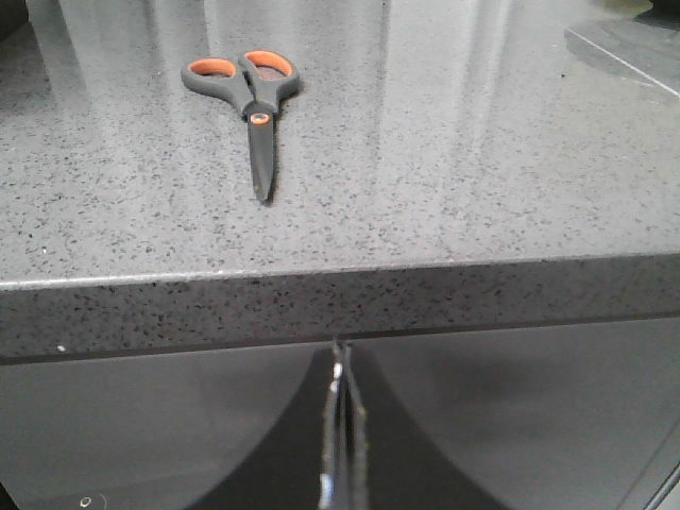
(1) The point at (x=598, y=55) or the point at (x=85, y=73), which one's closer?
Solution: the point at (x=85, y=73)
(2) What distance is the point at (x=5, y=403) from the camera at?
Solution: 24.1 centimeters
(3) Does the point at (x=15, y=116) appear closer to the camera than the point at (x=106, y=374) in this picture?
Solution: no
(4) How far is the point at (x=15, y=116) to the point at (x=580, y=304)?
Solution: 33.7 centimeters
